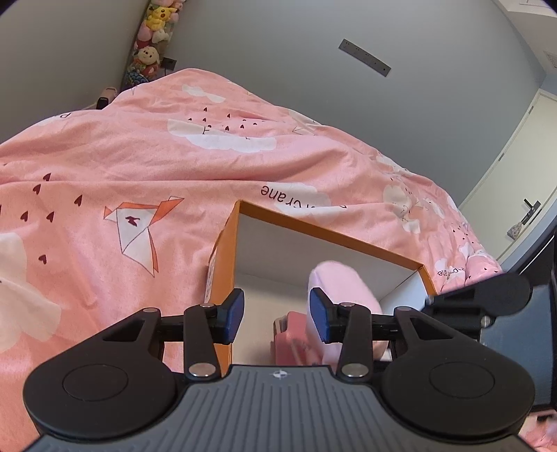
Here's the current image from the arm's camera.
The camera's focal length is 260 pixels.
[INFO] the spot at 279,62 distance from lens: 1.598 m
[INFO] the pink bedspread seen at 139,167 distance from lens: 0.329 m
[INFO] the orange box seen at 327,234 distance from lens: 0.292 m
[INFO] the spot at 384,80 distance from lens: 1.627 m
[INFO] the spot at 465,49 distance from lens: 1.322 m
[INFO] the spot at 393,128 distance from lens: 1.860 m
